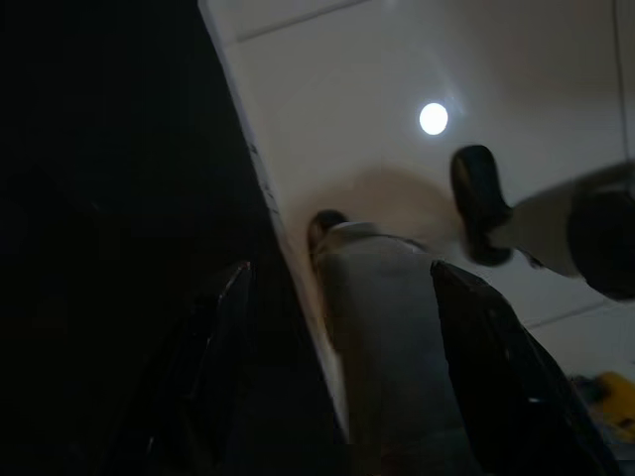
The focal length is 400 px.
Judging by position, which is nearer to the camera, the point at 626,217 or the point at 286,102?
the point at 626,217

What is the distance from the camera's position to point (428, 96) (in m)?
0.58

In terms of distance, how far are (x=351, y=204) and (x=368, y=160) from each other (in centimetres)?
7.1

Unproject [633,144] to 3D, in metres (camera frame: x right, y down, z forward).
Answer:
(0.482, -0.144, 0.599)

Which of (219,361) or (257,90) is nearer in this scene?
(219,361)

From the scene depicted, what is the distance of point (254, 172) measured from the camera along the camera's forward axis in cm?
57.0

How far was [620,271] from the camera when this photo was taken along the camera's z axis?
10.43 inches

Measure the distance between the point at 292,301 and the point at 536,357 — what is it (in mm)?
544

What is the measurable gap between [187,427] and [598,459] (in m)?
0.07

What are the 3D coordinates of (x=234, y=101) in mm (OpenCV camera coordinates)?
(-116, -191, 552)

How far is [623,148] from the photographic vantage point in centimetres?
60.1

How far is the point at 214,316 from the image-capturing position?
0.08m

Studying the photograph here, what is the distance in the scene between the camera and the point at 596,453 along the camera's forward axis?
0.06m

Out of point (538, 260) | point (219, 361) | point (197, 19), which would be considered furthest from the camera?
point (197, 19)

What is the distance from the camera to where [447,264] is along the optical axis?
105 millimetres

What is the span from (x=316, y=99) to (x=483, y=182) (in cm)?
27.7

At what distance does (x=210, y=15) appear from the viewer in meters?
0.54

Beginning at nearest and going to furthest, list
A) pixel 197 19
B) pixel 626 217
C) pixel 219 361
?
pixel 219 361 < pixel 626 217 < pixel 197 19

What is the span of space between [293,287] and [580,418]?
54.3 cm

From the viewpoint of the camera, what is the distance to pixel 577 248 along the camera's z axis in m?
0.30

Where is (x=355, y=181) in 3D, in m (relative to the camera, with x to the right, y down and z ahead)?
(0.057, -0.085, 0.597)

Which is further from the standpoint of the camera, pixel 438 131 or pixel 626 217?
pixel 438 131

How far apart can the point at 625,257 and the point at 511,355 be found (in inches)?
9.79
